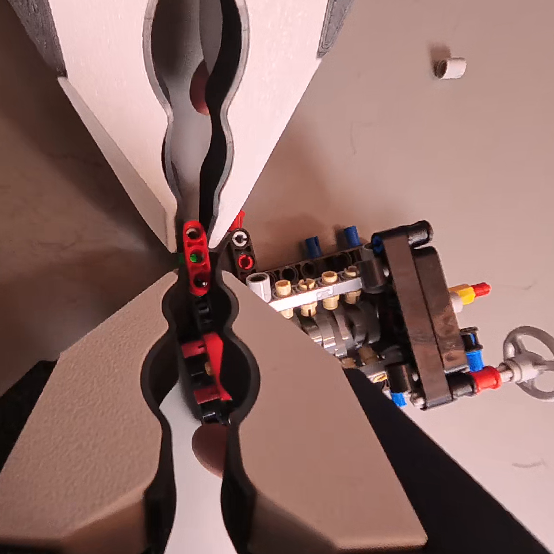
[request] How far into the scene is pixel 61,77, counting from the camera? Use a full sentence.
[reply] In camera coordinates, pixel 61,77 has a depth of 10.5 cm.
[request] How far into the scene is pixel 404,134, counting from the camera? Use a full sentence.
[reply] In camera coordinates, pixel 404,134 has a depth of 20.5 cm.
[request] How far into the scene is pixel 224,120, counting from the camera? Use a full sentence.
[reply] In camera coordinates, pixel 224,120 has a depth of 12.2 cm.
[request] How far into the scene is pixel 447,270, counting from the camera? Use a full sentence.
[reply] In camera coordinates, pixel 447,270 has a depth of 20.8 cm.
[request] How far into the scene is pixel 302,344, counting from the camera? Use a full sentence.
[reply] In camera coordinates, pixel 302,344 has a depth of 10.3 cm.
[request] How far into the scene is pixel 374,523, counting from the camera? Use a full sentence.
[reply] In camera coordinates, pixel 374,523 has a depth of 6.6 cm.
